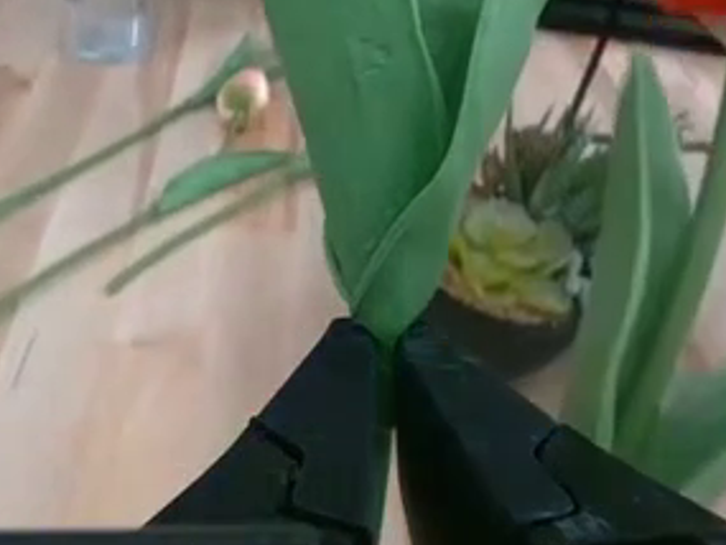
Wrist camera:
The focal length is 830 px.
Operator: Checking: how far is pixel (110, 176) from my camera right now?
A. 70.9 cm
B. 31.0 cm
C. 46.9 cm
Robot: C
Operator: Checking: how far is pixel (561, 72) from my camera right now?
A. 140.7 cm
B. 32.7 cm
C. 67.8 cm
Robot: C
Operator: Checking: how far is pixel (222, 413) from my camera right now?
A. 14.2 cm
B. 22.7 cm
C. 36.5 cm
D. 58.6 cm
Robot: C
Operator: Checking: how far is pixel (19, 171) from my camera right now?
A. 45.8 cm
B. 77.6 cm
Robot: A
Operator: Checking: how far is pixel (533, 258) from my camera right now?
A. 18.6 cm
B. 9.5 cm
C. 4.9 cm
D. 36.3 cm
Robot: D
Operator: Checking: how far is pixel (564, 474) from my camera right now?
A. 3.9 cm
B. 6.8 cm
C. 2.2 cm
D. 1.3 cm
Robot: B
